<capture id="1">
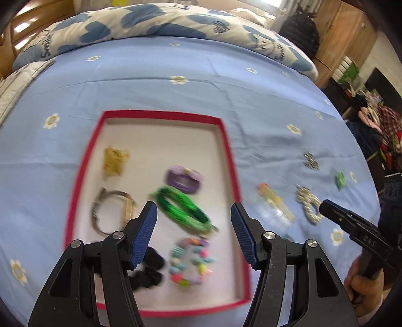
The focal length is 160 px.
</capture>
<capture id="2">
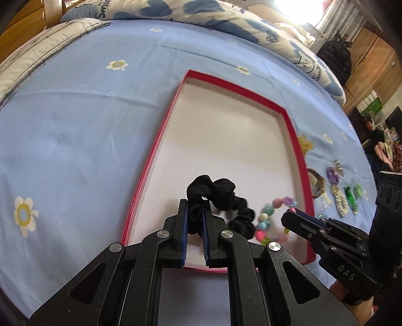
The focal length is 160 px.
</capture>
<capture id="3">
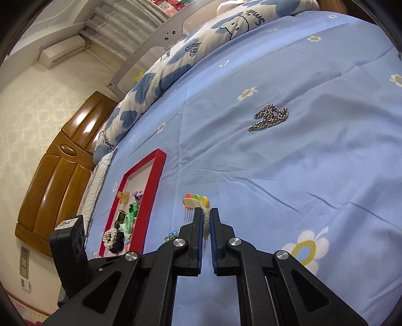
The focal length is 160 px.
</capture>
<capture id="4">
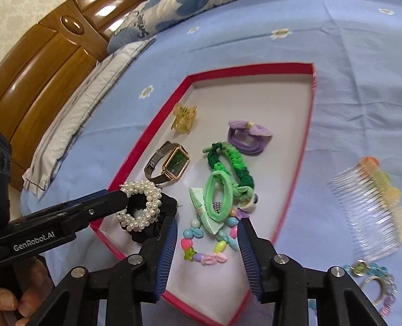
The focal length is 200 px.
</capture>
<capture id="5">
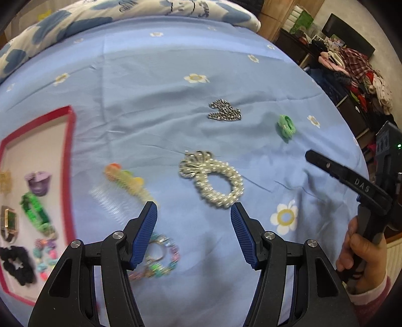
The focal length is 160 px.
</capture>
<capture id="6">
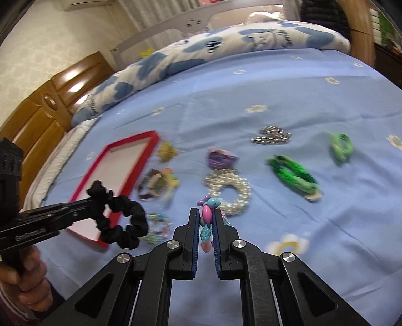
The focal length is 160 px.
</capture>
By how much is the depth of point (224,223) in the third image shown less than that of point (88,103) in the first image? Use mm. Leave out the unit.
82
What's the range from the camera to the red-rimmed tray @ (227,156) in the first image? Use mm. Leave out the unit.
235
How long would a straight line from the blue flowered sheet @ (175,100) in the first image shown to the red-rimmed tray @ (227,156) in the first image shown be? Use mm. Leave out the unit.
167
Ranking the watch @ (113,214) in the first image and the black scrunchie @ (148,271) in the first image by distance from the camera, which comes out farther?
watch
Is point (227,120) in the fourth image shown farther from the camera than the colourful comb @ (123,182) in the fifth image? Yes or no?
Yes.
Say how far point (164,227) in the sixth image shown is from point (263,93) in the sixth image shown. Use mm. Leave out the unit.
388
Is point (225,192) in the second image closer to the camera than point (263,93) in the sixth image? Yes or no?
Yes.
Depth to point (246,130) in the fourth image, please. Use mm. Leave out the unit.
203
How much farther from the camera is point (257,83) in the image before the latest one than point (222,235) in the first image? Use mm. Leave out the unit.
150
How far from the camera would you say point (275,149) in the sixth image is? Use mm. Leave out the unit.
243
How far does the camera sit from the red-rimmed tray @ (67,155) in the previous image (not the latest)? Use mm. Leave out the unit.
152
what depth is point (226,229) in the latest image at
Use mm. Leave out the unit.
94
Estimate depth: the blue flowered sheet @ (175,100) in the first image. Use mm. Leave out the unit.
304
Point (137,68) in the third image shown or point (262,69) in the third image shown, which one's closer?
point (262,69) in the third image shown
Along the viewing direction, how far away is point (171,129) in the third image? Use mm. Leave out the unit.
444
